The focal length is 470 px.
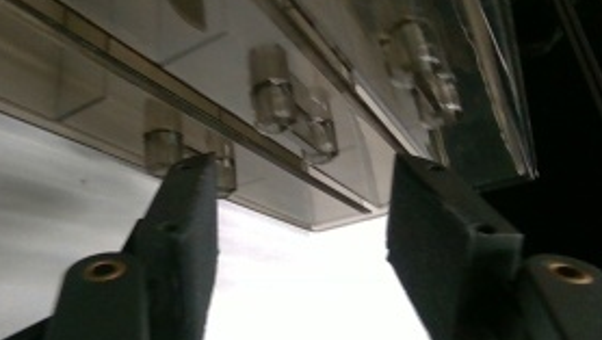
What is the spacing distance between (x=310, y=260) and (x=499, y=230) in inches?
6.86

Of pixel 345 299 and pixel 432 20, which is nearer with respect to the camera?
pixel 432 20

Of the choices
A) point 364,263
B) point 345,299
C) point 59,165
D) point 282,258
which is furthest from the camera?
point 364,263

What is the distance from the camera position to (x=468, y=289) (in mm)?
75

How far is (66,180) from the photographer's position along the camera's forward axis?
120 mm

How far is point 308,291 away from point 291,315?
22 millimetres

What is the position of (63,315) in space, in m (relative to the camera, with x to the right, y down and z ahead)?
(-0.029, 0.018, 0.056)

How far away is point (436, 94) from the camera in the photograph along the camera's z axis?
11.0 cm

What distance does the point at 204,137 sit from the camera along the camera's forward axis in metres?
0.129

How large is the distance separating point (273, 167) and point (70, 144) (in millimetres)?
64

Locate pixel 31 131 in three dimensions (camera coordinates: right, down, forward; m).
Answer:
(-0.069, -0.010, 0.114)

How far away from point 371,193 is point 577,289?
12.8 cm

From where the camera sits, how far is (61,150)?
121mm

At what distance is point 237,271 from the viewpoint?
0.180 m

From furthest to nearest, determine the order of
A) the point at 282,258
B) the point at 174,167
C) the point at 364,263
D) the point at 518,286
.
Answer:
the point at 364,263
the point at 282,258
the point at 174,167
the point at 518,286

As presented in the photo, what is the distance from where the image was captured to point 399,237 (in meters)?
0.099

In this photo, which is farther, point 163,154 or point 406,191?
point 163,154

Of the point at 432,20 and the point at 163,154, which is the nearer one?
the point at 432,20

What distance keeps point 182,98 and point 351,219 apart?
134 mm

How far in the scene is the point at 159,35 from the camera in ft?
0.300

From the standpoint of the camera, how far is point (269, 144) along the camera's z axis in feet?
0.444

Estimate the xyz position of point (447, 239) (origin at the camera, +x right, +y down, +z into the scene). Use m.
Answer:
(0.024, 0.011, 0.079)
